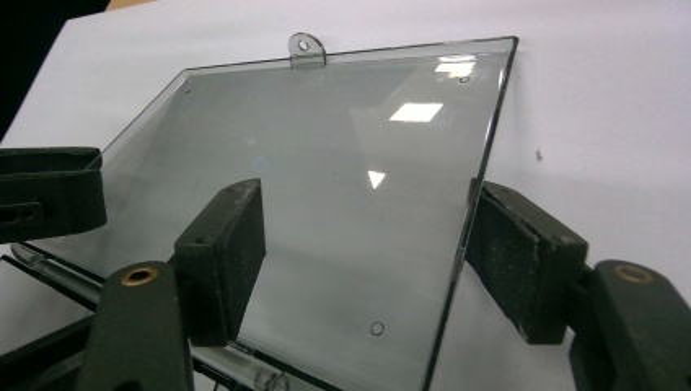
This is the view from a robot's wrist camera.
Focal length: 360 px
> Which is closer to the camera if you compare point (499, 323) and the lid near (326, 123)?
point (499, 323)
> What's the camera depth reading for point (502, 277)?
7.7 cm
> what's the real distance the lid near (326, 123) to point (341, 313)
8.0 cm
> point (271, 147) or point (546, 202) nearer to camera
point (546, 202)
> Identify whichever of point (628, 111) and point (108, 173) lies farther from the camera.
point (108, 173)
